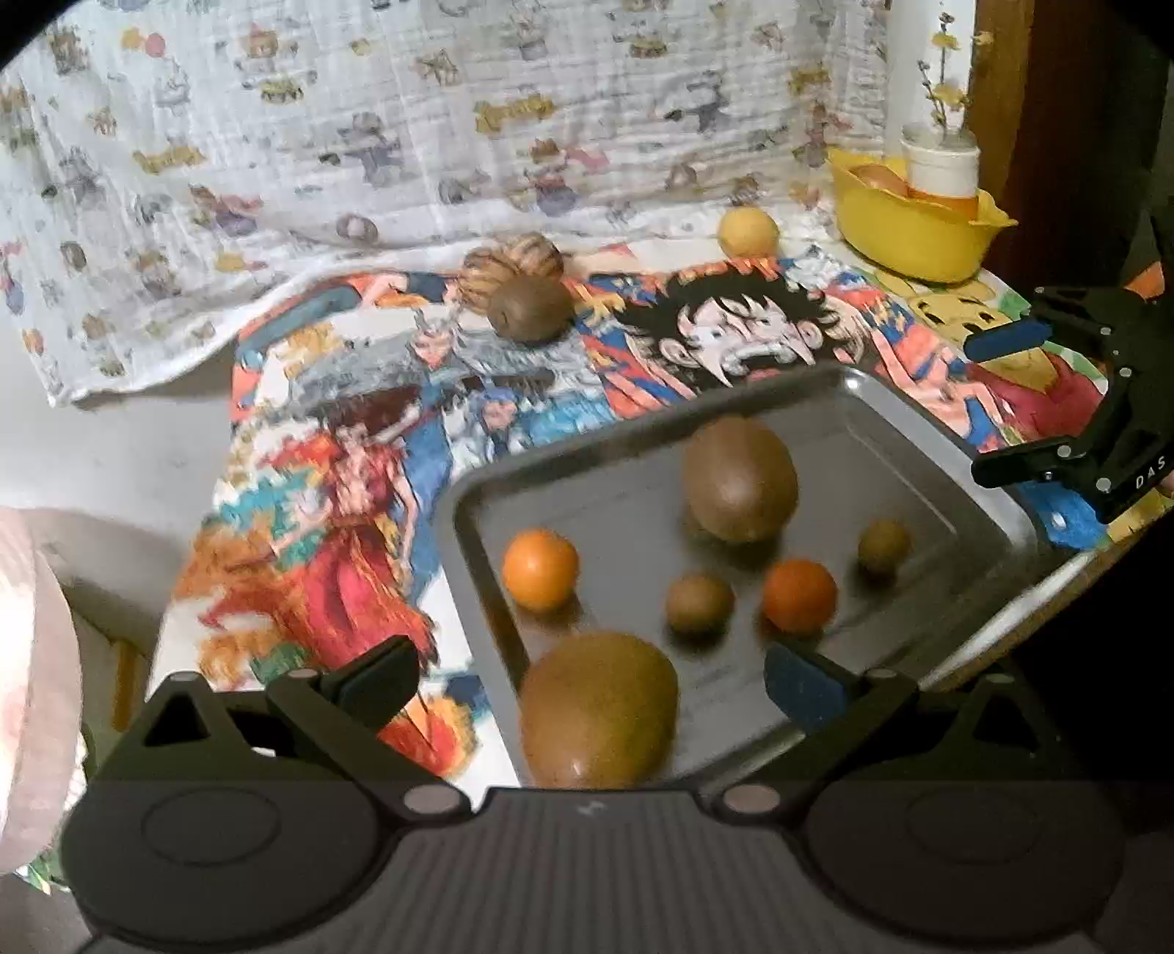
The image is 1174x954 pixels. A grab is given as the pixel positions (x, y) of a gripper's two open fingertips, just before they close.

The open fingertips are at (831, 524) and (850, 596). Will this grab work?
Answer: No

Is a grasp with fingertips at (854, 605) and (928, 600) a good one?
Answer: No

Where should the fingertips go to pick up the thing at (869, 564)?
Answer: [[841, 562], [911, 556]]

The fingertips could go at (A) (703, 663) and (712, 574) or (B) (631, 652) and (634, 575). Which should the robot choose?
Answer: A

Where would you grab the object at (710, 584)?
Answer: [[637, 630], [759, 611]]

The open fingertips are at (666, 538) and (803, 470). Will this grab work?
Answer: Yes

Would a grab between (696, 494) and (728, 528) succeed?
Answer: No

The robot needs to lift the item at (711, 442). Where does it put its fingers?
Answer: [[659, 479], [814, 517]]

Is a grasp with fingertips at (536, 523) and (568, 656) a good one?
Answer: Yes

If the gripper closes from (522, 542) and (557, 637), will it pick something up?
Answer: Yes

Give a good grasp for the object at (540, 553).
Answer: [[544, 525], [553, 655]]

